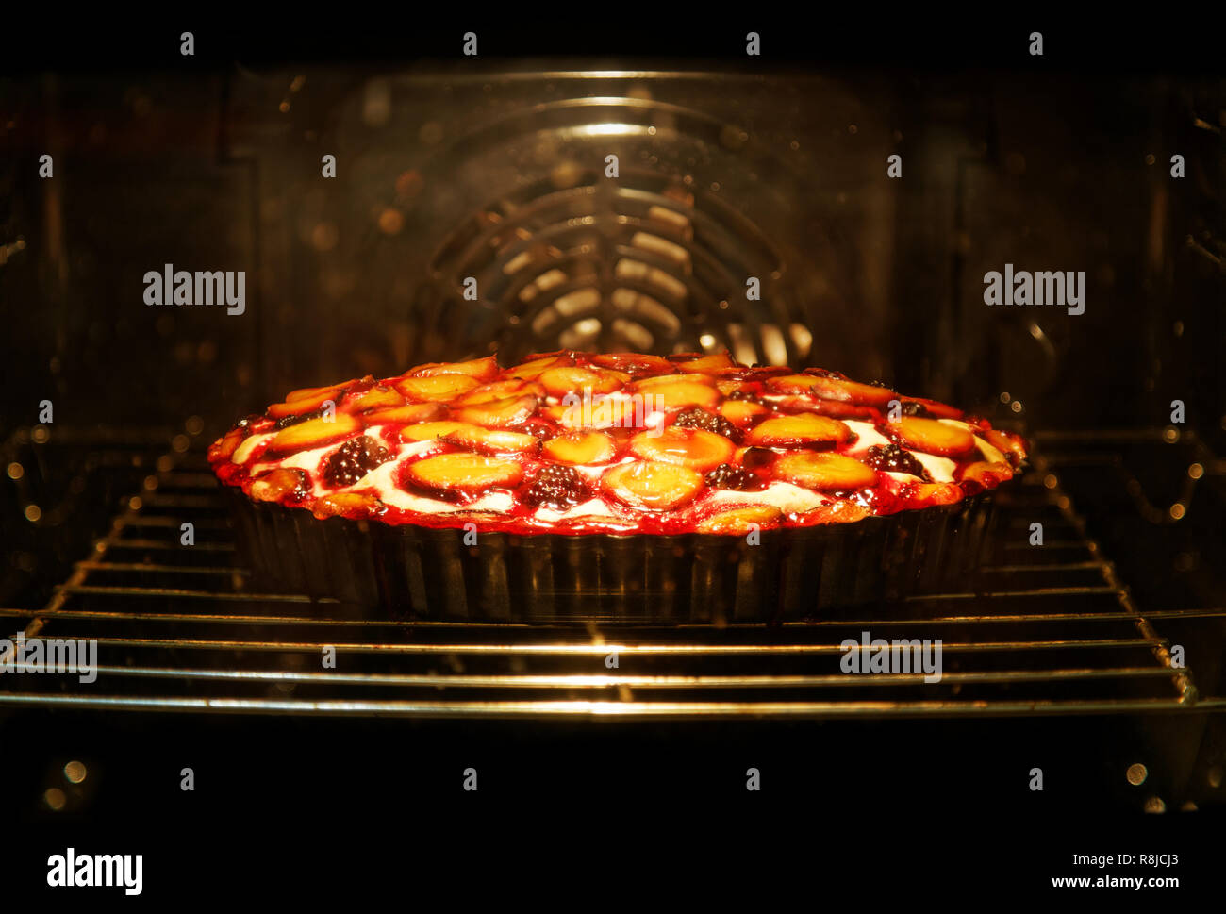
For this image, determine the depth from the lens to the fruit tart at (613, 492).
50.8 centimeters
